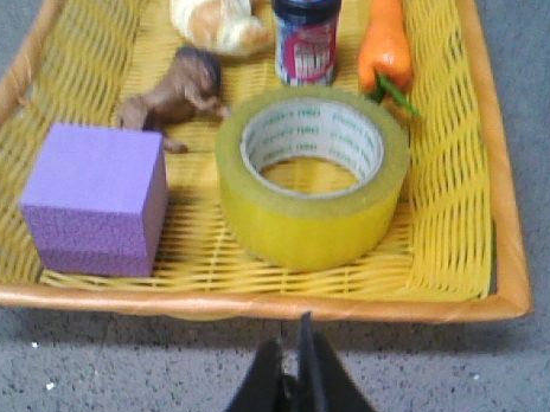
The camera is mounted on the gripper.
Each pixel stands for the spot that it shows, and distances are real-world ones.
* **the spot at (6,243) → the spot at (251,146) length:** 0.149 meters.
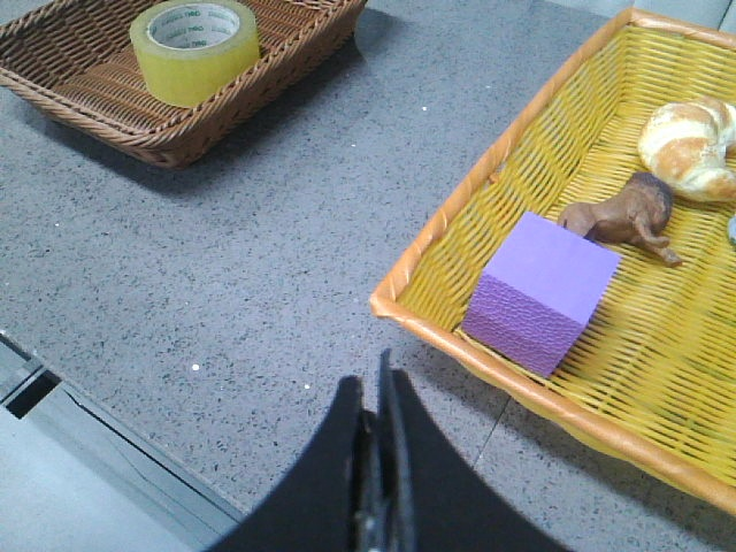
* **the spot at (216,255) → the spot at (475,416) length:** 0.218 meters.
